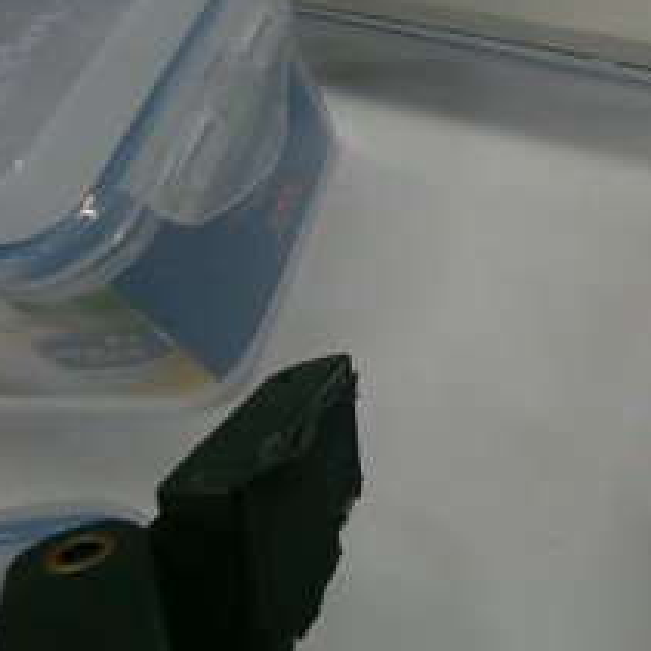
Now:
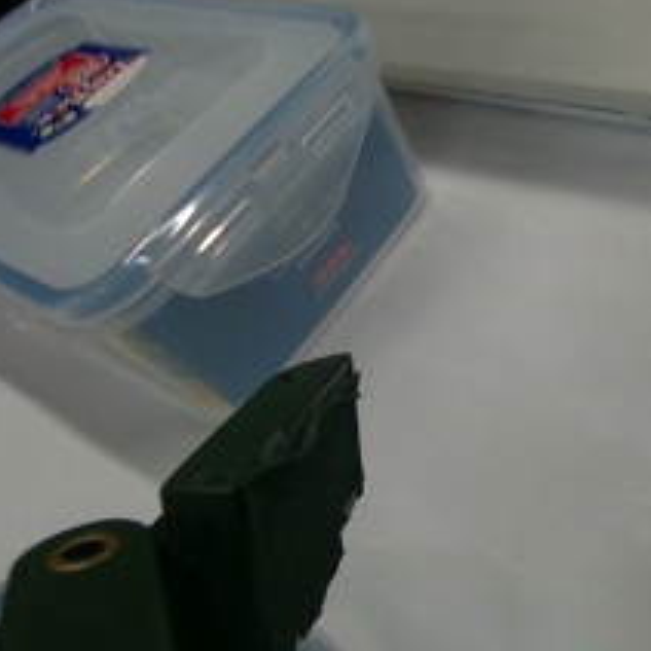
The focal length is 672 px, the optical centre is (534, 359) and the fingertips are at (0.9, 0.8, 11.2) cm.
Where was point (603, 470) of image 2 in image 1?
[573, 436]
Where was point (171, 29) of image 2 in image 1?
out of view
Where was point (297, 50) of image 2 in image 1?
out of view
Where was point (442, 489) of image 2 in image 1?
[399, 451]
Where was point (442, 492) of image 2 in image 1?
[399, 454]
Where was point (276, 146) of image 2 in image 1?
[217, 54]
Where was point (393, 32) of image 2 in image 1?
out of view
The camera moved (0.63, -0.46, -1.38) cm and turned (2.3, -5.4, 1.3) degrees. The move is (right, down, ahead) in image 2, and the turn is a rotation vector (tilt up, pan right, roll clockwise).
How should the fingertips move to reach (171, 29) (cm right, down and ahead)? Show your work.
Same point in image 1: out of view, so can't triangulate
Depth ≈ 22.4 cm
Right of the camera = (x - centre x) × depth / focal length = (171 - 534) × 22.4 / 672 = -12.1 cm
Down from the camera = (y - centre y) × depth / focal length = (29 - 359) × 22.4 / 672 = -11.0 cm
From the fingertips = (right, down, depth) - fingertips = (-12.1, -11.0, 22.4) - (0.9, 0.8, 11.2) = (-13.0, -11.8, 11.2) cm
Between the fingers? no
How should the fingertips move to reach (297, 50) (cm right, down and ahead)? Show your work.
Same point in image 1: out of view, so can't triangulate
Depth ≈ 19.8 cm
Right of the camera = (x - centre x) × depth / focal length = (297 - 534) × 19.8 / 672 = -7.0 cm
Down from the camera = (y - centre y) × depth / focal length = (50 - 359) × 19.8 / 672 = -9.1 cm
From the fingertips = (right, down, depth) - fingertips = (-7.0, -9.1, 19.8) - (0.9, 0.8, 11.2) = (-7.9, -9.9, 8.6) cm
Between the fingers? no
